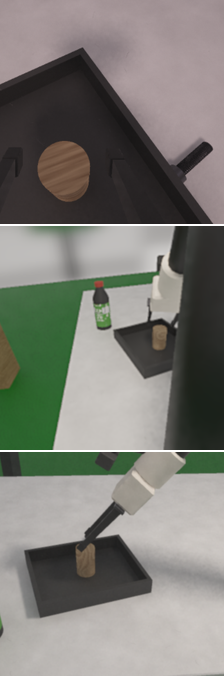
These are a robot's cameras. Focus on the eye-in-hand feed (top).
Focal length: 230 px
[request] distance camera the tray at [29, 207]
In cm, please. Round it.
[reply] Looks like 21 centimetres.
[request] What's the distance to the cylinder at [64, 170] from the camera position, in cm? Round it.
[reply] Approximately 17 centimetres.
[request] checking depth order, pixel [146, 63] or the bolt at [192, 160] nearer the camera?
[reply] Pretty sure it's the bolt at [192, 160].
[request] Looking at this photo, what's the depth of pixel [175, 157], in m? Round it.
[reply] Maybe 0.25 metres.
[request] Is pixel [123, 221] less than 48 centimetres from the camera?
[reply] yes
